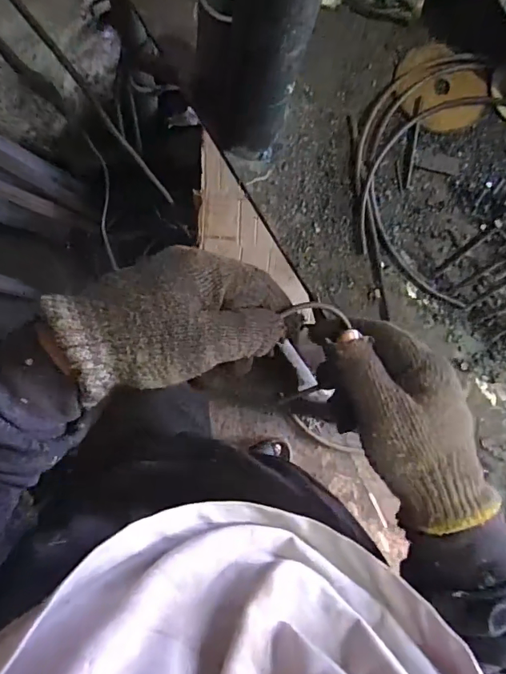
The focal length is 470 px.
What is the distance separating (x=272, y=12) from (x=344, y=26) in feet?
0.701

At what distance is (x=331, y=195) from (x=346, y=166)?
31 millimetres

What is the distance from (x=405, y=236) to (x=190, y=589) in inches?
13.38

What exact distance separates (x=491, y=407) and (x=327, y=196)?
238 mm

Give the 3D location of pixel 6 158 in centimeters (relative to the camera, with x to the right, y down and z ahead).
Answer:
(-47.0, -34.1, 90.1)

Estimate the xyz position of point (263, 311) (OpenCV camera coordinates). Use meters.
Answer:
(0.006, -0.016, 0.293)

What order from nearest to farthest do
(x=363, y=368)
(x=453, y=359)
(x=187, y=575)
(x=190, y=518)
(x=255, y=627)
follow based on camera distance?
1. (x=255, y=627)
2. (x=187, y=575)
3. (x=190, y=518)
4. (x=363, y=368)
5. (x=453, y=359)

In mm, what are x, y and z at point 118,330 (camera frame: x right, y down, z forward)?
(-71, -4, 250)

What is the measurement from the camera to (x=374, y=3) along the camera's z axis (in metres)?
0.430

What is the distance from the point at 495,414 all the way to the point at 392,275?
153mm

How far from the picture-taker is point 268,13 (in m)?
0.275

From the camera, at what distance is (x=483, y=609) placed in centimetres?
26.5

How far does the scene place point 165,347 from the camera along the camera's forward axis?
25.3 cm

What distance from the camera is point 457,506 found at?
27.6cm

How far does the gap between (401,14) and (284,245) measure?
243 mm

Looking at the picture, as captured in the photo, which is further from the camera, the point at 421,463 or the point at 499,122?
the point at 499,122

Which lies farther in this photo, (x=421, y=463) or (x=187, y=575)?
(x=421, y=463)

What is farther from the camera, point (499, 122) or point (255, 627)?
point (499, 122)

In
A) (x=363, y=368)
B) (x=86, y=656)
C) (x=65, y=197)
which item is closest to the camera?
(x=86, y=656)

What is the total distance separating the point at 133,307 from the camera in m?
0.250

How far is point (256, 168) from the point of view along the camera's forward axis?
1.372 ft

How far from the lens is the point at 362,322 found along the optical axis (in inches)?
12.31

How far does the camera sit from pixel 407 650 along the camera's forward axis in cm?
23.2
